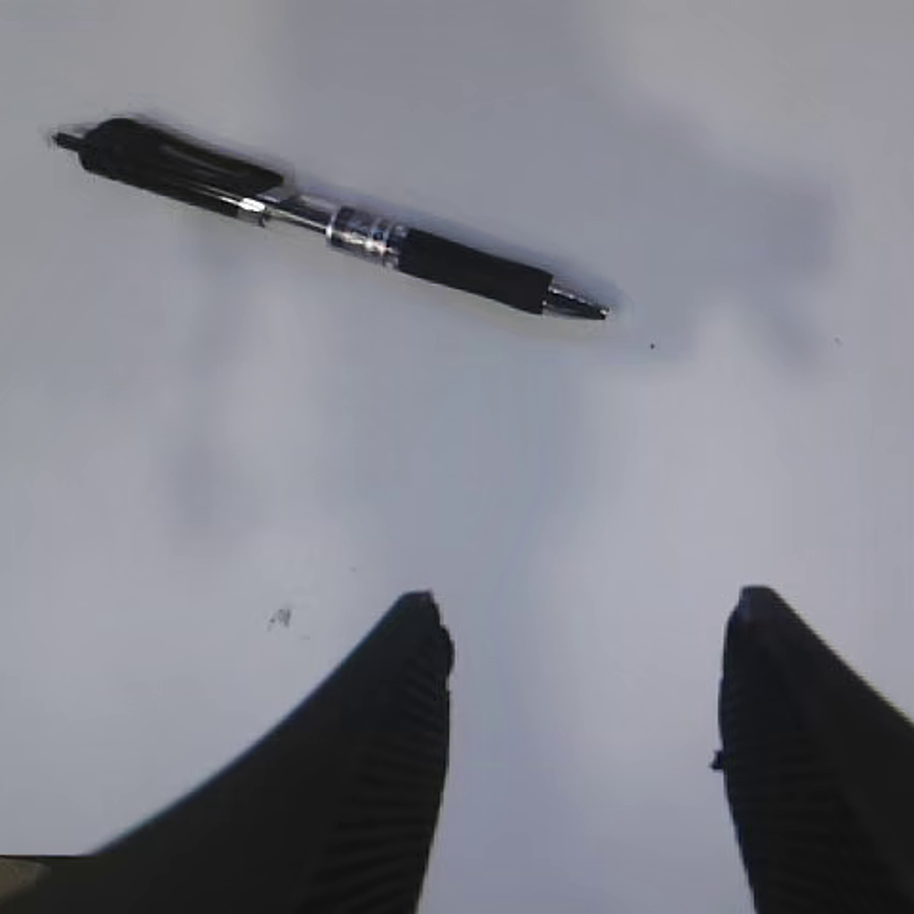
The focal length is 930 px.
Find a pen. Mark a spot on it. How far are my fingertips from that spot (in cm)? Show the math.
Where the fingertips would meet: at (578, 618), depth: about 12.1 cm
Pen: at (138, 153), depth: about 23.8 cm
Ahead = object depth - fingertip depth = 23.8 - 12.1 = 11.7 cm
Right of the fingertips: about -11.2 cm
Down from the fingertips: about -9.4 cm
Straight-line distance = sqrt(ahead^2 + right^2 + down^2) = sqrt(11.7^2 + (-11.2)^2 + (-9.4)^2) = 18.7 cm
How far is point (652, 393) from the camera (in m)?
0.247
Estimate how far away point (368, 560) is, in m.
0.260
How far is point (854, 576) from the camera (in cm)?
25.2
